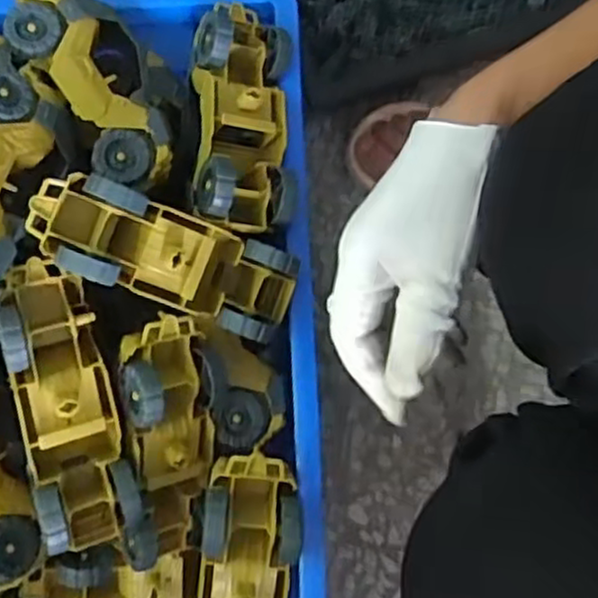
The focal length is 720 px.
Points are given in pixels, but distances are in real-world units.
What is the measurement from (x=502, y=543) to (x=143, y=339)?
0.820 feet

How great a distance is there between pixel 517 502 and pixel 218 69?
32.7 cm

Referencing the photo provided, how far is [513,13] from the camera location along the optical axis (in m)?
0.58

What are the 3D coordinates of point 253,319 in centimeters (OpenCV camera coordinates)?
(-3.0, 1.1, 46.6)

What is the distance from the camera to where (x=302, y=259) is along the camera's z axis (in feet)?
1.60

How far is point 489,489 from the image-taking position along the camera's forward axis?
29.7 centimetres

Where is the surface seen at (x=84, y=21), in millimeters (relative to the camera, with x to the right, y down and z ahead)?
(-150, -193, 467)

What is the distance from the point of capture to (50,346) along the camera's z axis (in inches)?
18.46

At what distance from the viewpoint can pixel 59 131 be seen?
458 millimetres

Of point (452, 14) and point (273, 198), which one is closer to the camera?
point (273, 198)

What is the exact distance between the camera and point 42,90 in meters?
0.46

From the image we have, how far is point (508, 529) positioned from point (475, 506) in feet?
0.04

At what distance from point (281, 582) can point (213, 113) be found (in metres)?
0.31

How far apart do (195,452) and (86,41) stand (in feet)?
0.94

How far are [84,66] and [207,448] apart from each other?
27.1 cm

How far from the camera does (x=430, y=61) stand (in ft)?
1.88

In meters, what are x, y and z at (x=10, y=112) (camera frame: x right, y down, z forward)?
(-0.186, -0.119, 0.435)

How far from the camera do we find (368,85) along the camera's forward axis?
1.877ft

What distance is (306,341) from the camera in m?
0.50
